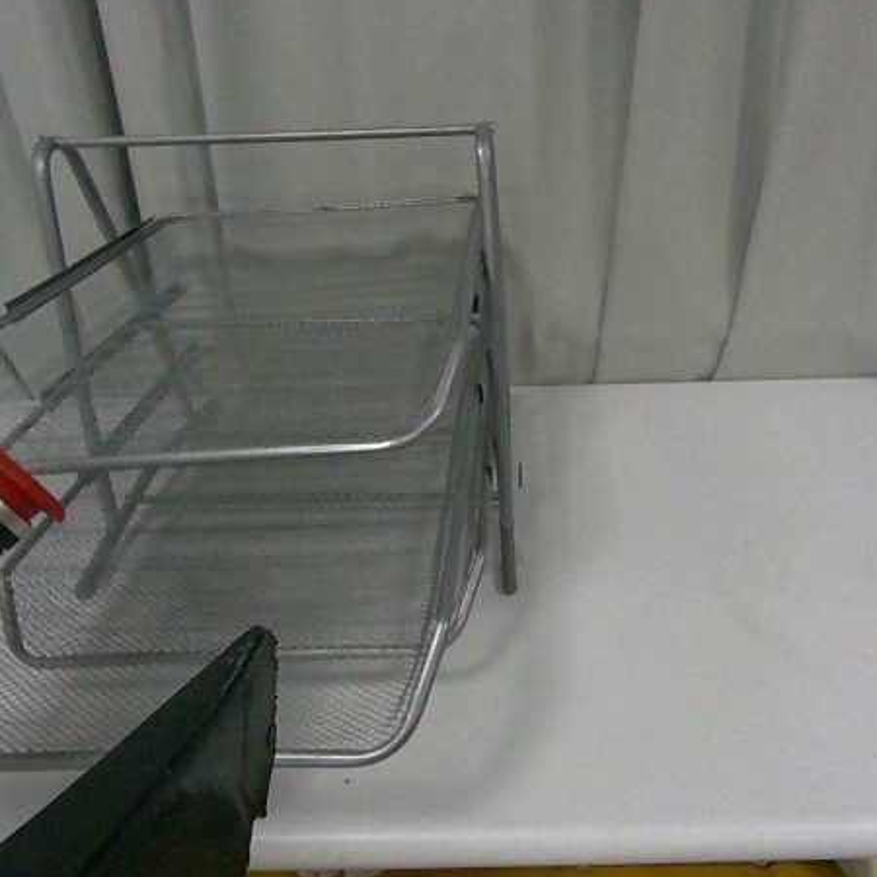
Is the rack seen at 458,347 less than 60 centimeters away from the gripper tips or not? yes
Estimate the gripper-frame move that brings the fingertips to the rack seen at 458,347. left by 2.8 centimeters, then down by 6.6 centimeters, then forward by 25.7 centimeters
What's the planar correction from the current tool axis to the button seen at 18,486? left by 19.1 centimeters, then down by 8.7 centimeters
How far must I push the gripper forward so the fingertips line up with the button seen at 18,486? 17.1 centimeters
